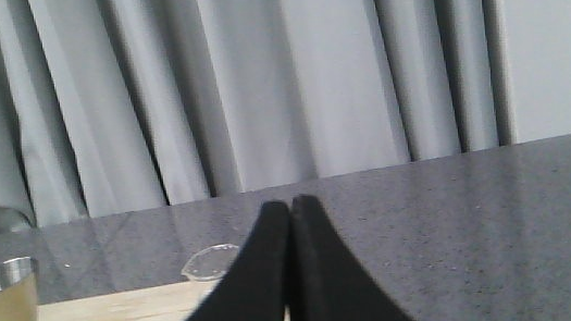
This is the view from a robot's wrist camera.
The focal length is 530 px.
Question: Camera view: the jigger left or right of the gripper? Tell me briefly.
Answer: The jigger? left.

Question: tcp to the jigger along the approach axis, how far
Answer in a sentence.
Answer: I'd say 20 centimetres.

Question: in gripper frame, up/down to the jigger? Answer in a sentence.
Answer: Shift 19 centimetres down to line up.

